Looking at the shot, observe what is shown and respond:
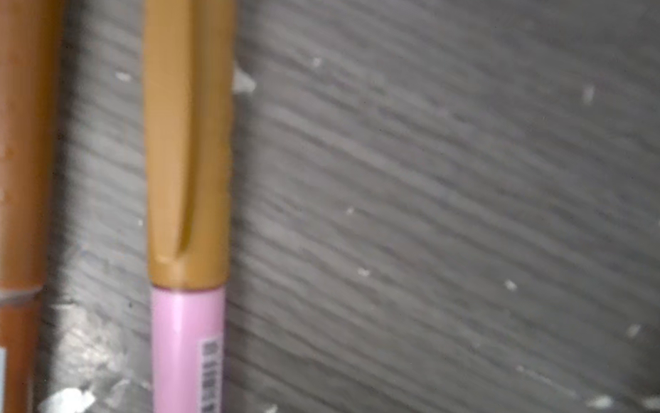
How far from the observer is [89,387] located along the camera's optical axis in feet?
0.252

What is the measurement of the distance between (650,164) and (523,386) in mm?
35

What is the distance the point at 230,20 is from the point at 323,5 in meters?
0.015

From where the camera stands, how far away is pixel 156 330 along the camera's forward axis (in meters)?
0.069

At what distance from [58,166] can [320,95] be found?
44 mm

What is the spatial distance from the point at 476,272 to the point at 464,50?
3.1 centimetres

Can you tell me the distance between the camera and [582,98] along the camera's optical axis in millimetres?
88

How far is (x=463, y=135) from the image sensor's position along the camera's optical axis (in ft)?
0.279

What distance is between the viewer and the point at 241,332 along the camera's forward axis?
81mm

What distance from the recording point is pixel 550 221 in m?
0.088

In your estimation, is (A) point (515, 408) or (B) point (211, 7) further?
(A) point (515, 408)

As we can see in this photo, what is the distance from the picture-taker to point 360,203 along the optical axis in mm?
83

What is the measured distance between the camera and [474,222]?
8.6 cm

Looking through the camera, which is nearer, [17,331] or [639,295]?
[17,331]

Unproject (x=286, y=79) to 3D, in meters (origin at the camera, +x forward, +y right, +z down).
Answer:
(0.080, -0.007, -0.018)

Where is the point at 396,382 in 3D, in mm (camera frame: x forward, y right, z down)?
(87, 11, 28)

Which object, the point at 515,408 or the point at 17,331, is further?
the point at 515,408

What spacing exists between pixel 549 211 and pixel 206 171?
53 millimetres

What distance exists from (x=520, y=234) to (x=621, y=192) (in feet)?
0.046

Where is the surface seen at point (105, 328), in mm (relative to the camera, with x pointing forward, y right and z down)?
(77, -39, 20)

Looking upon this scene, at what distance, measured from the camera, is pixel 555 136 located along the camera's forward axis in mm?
87
